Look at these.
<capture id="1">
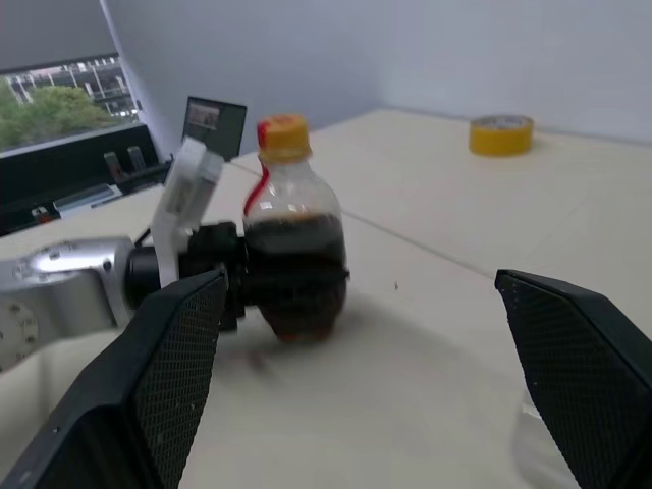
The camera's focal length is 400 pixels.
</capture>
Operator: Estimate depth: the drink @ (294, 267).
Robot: 25.6 centimeters
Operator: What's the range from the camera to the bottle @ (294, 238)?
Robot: 24.8 centimeters
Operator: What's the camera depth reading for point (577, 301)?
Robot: 7.4 centimeters
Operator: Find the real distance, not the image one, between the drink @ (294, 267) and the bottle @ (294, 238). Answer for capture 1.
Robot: 2.0 centimeters
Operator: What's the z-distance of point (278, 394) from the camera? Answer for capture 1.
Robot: 25.4 centimeters
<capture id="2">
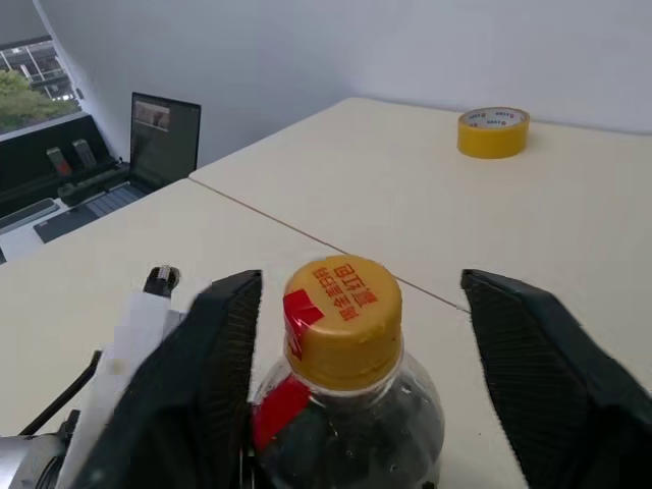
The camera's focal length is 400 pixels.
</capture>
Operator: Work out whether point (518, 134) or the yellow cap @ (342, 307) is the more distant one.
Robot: point (518, 134)
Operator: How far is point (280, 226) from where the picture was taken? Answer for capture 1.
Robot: 24.5 centimeters
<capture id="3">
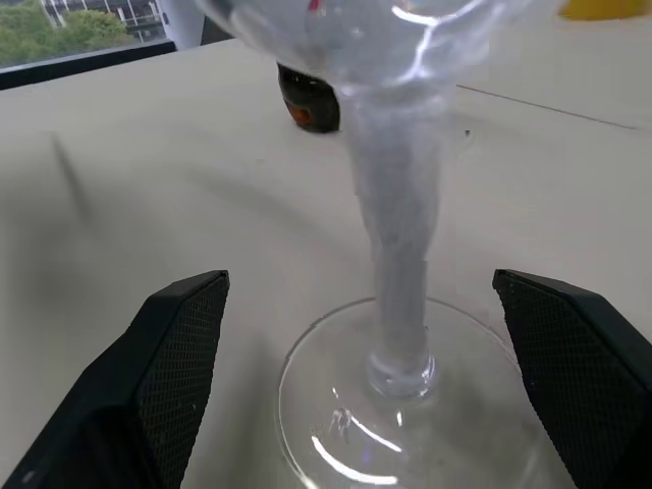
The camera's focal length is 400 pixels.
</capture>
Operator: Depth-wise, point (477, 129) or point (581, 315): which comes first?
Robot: point (581, 315)
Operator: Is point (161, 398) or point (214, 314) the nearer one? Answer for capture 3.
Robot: point (161, 398)
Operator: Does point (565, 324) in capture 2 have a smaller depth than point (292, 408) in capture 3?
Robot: yep
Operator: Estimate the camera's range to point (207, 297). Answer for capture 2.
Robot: 7.7 centimeters
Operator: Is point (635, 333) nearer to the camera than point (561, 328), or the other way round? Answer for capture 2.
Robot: point (561, 328)
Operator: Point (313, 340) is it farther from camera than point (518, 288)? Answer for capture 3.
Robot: yep
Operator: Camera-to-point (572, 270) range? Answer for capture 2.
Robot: 30.9 centimeters
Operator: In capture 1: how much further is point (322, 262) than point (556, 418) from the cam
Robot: 18.1 centimeters
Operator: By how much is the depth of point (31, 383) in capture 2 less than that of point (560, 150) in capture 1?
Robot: 22.7 centimeters
